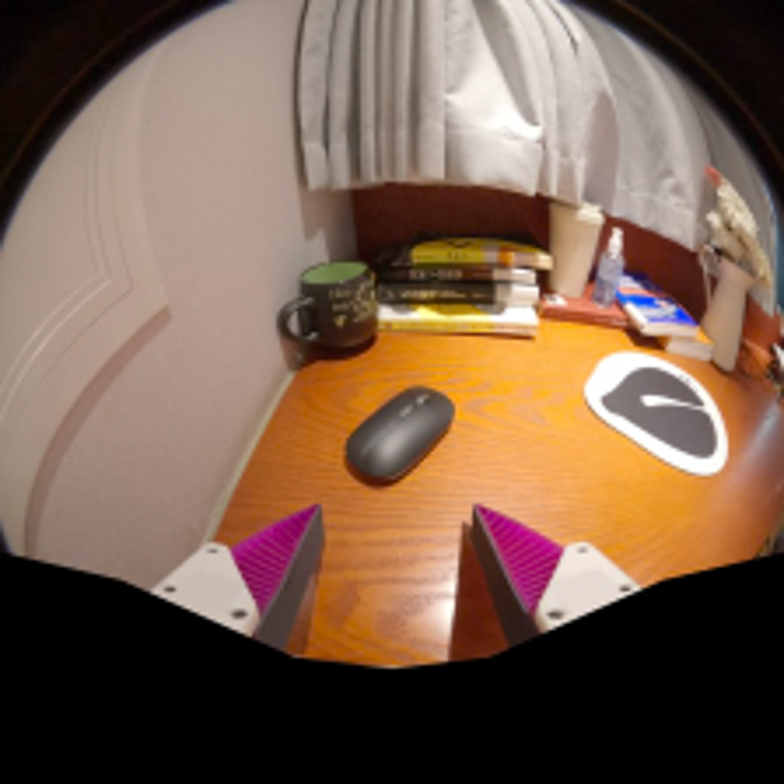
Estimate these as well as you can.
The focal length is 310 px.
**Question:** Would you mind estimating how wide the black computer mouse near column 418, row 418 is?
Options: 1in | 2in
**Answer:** 2in

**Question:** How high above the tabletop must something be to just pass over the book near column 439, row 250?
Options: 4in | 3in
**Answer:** 4in

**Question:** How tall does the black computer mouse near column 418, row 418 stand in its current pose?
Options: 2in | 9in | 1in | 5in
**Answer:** 1in

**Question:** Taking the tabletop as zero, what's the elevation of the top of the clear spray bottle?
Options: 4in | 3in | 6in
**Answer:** 6in

